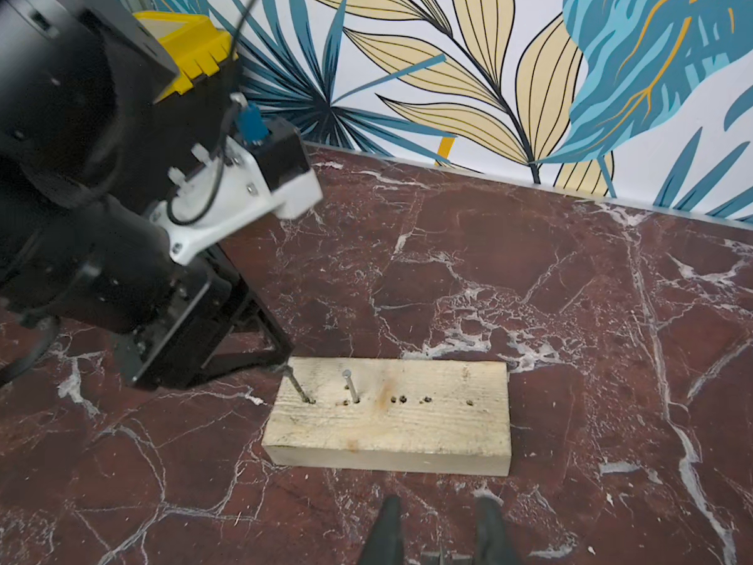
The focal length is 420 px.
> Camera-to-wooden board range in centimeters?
34.6 cm
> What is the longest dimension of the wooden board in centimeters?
20.1 cm
